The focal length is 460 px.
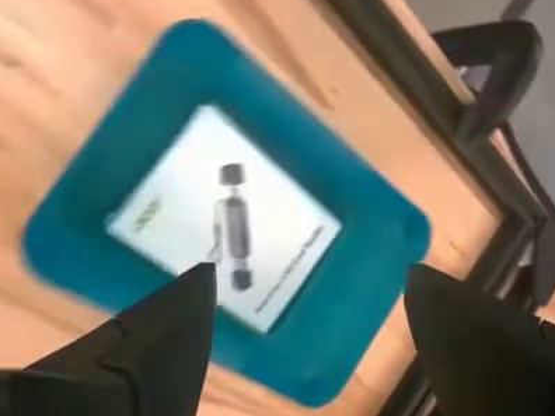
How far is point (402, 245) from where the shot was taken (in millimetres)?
275

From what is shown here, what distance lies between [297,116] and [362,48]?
0.372 ft

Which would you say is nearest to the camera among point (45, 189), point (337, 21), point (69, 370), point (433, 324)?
point (69, 370)

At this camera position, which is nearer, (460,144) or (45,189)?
(45,189)

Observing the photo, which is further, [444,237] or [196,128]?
[444,237]

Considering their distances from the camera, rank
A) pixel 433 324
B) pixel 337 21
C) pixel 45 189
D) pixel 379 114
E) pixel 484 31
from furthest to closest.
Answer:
1. pixel 484 31
2. pixel 379 114
3. pixel 337 21
4. pixel 45 189
5. pixel 433 324

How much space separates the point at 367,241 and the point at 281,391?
107 millimetres

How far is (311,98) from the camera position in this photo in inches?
11.41

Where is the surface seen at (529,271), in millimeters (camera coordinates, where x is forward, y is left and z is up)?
(390, -215, -54)

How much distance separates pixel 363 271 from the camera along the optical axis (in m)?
0.285

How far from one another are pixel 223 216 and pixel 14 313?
12.4 centimetres

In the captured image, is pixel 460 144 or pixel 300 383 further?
pixel 460 144

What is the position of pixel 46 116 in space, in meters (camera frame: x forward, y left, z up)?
(0.226, 0.117, 0.046)

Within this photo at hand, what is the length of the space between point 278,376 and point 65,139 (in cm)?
17.3

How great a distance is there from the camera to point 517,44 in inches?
12.40

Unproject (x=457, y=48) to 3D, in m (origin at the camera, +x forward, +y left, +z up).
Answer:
(0.351, -0.140, 0.124)

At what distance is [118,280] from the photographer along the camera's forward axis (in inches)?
9.98

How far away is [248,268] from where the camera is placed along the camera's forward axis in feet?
0.941

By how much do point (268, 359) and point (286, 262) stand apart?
0.062 m

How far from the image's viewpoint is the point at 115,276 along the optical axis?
25.2 cm

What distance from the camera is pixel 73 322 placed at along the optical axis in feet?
0.824

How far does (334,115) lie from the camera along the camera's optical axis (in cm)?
29.8

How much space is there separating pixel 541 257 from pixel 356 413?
0.203m
